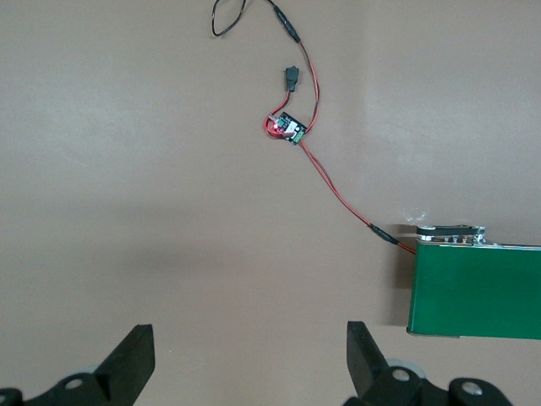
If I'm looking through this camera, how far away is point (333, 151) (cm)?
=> Around 56.1 centimeters
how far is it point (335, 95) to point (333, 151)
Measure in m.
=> Around 0.094 meters
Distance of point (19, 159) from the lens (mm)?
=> Around 568 millimeters
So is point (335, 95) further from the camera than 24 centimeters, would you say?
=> Yep
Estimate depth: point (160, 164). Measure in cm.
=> Around 56.7 centimeters
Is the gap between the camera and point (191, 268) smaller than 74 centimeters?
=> Yep
